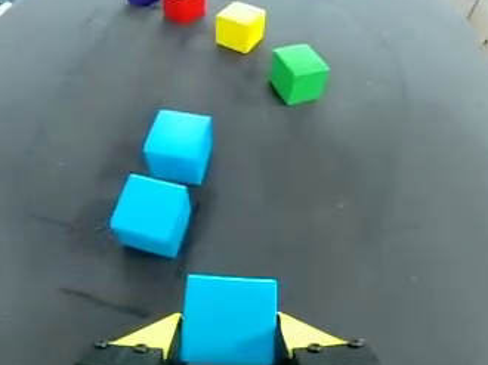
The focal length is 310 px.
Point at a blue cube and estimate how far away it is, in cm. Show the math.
Pixel: (229, 319)
Endpoints: (182, 318), (277, 324)
Span in the image = √((277 − 182)² + (324 − 318)²) = 95 px
Actual span ≈ 3.1 cm
Depth = focal length × actual span ÷ span in the image = 310 × 3.1 ÷ 95 = 10.1 cm
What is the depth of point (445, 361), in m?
0.14
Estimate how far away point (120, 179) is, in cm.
18.5
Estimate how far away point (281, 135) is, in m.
0.20
